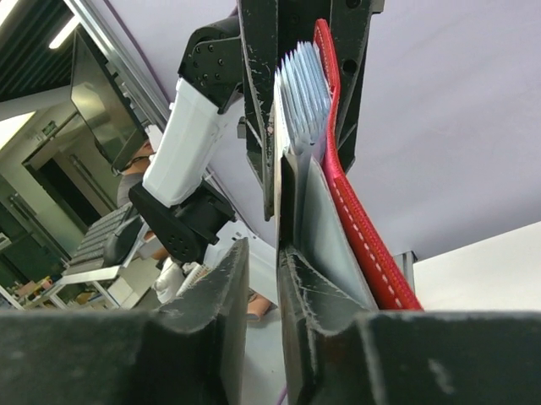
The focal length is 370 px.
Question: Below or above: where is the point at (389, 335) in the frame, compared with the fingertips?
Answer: Below

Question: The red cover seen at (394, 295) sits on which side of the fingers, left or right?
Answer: Right

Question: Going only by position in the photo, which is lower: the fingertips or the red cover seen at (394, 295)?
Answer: The red cover seen at (394, 295)

